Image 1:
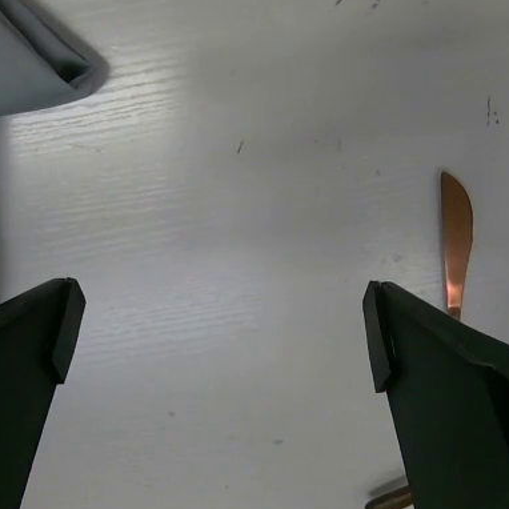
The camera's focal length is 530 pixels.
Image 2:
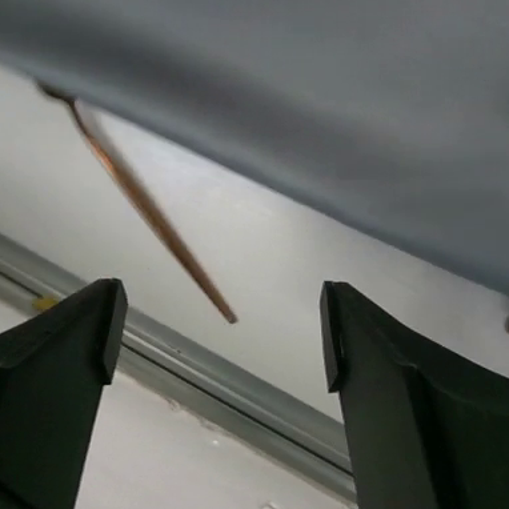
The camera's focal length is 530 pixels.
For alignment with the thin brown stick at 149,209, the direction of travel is left.
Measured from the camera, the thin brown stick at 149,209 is 0.299 m away.
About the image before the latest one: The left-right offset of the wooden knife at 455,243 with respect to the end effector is 0.112 m right.
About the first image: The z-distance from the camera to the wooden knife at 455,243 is 0.261 m.
